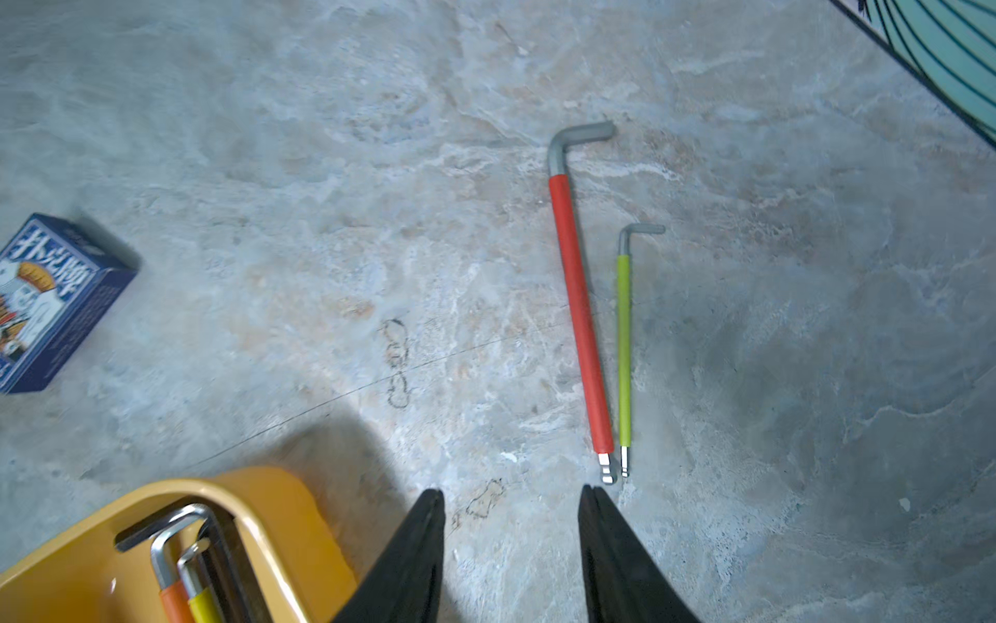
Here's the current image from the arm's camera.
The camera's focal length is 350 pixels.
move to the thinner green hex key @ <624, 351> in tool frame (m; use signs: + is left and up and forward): (-0.080, -0.042, 0.139)
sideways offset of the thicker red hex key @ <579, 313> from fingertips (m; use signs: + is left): -0.049
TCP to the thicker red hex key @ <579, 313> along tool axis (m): 0.146
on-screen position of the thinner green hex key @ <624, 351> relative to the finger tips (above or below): above
